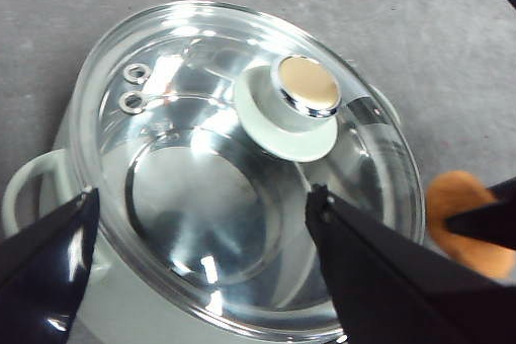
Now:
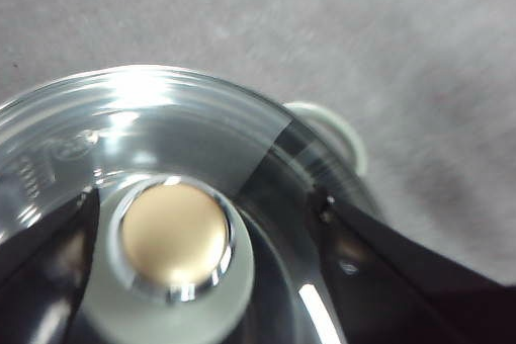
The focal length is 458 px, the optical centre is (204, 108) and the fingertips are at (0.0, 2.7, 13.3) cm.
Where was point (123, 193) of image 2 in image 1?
[275, 57]
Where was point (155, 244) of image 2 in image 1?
[299, 84]
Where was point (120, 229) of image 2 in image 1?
[278, 69]
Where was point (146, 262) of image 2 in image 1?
[293, 90]
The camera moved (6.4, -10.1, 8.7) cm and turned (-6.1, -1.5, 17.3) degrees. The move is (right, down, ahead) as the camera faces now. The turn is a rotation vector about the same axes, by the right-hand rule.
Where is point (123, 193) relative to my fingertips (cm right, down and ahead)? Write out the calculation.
Same point in image 1: (275, 57)
Lens distortion: small
Without the rotation = (275, 57) rotated by (6.1, 1.5, -17.3) degrees = (262, -14)
Disparity in y = -14 - 193 = -207 px
Pixels from centre = -14 - 108 = -122 px
Depth = (focal length · move down - pixels from centre · move ahead) / disparity = (458 · (-10.1) - (-122) · 8.7) / (-207) = (-4625.8 - (-1061.4)) / (-207) = -3564.4 / (-207) = 17.2 cm
Right of the camera = (x - centre x) · depth / focal length = (123 - 204) · 17.2 / 458 = -3.0 cm
Down from the camera = (y - centre y) · depth / focal length = (193 - 108) · 17.2 / 458 = 3.2 cm
Offset = (right, down, depth) - fingertips = (-3.0, 3.2, 17.2) - (0.0, 2.7, 13.3) = (-3.0, 0.5, 3.9) cm
If I closed now, would that point be between the fingertips? no
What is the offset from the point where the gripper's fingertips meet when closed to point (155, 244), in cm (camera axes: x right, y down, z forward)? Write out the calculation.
Same point in image 1: (299, 84)
Lens distortion: small
Without the rotation = (299, 84) rotated by (6.1, 1.5, -17.3) degrees = (294, 5)
Disparity in y = 5 - 244 = -239 px
Pixels from centre = 5 - 108 = -103 px
Depth = (focal length · move down - pixels from centre · move ahead) / disparity = (458 · (-10.1) - (-103) · 8.7) / (-239) = (-4625.8 - (-896.1)) / (-239) = -3729.7 / (-239) = 15.6 cm
Right of the camera = (x - centre x) · depth / focal length = (155 - 204) · 15.6 / 458 = -1.7 cm
Down from the camera = (y - centre y) · depth / focal length = (244 - 108) · 15.6 / 458 = 4.6 cm
Offset = (right, down, depth) - fingertips = (-1.7, 4.6, 15.6) - (0.0, 2.7, 13.3) = (-1.7, 1.9, 2.3) cm
If I closed now, would that point be between the fingertips? no
